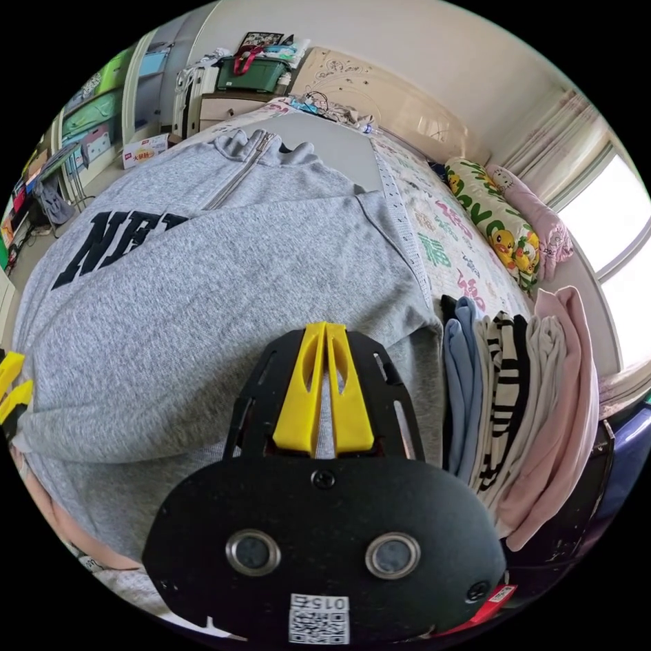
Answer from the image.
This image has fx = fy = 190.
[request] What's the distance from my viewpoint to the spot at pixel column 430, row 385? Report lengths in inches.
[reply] about 8.4 in
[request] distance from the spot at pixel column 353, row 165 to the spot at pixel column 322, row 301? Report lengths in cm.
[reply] about 53.1 cm
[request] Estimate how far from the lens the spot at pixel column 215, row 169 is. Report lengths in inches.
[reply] about 10.0 in
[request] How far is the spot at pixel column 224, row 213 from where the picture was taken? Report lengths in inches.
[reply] about 7.7 in
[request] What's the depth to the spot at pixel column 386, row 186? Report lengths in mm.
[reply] about 488 mm
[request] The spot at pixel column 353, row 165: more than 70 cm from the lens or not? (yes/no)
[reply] no
